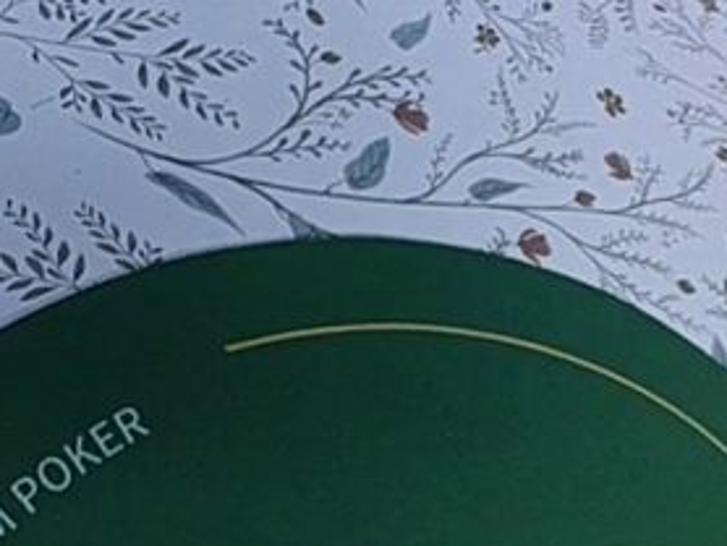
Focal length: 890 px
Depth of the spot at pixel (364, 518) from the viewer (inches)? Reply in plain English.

The spot at pixel (364, 518) appears at a camera distance of 11.0 in.

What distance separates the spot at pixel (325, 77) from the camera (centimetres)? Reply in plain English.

The spot at pixel (325, 77) lies at roughly 36.2 cm from the camera.

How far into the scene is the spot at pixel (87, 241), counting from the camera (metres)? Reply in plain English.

The z-distance from the camera to the spot at pixel (87, 241) is 0.291 m.

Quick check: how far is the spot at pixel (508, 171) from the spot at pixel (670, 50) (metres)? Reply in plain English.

The direct distance between the spot at pixel (508, 171) and the spot at pixel (670, 50) works out to 0.160 m.

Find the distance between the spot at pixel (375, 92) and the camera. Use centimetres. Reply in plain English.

The camera sees the spot at pixel (375, 92) at a depth of 36.8 cm.

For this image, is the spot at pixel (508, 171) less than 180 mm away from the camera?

no

